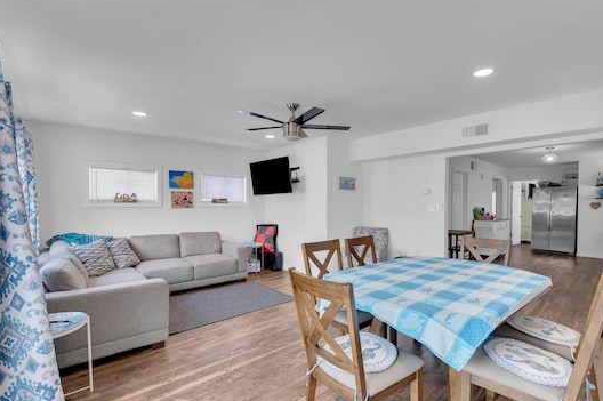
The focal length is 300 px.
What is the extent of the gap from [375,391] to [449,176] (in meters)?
4.23

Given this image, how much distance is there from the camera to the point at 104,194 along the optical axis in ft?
16.3

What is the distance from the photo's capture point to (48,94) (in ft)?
11.2

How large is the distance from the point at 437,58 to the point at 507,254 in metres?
1.83

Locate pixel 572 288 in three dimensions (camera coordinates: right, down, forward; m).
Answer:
(4.15, 1.34, 4.17)

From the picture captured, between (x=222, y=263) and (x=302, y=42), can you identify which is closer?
(x=302, y=42)

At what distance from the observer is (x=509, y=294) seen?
1.68m

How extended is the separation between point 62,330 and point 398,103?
3.53 m

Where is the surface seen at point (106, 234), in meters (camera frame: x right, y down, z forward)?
(-3.03, 0.55, 4.92)

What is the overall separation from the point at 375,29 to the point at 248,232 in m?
5.02

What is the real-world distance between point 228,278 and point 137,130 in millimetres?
2745

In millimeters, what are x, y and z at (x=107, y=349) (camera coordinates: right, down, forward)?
(-1588, 1235, 2573)

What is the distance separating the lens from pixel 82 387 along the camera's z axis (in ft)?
7.34

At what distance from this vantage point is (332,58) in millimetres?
2395

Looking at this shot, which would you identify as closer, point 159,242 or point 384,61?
point 384,61

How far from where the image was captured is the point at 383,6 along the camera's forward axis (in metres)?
1.74

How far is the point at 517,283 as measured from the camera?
1.88 metres

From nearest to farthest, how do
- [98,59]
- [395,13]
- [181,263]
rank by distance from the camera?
[395,13] → [98,59] → [181,263]

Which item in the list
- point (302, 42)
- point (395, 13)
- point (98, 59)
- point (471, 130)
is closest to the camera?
point (395, 13)

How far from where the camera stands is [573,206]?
6.72 meters

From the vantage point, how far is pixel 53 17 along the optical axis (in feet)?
6.59

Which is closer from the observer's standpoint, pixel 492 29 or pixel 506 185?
pixel 492 29

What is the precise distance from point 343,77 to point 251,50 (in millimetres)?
862
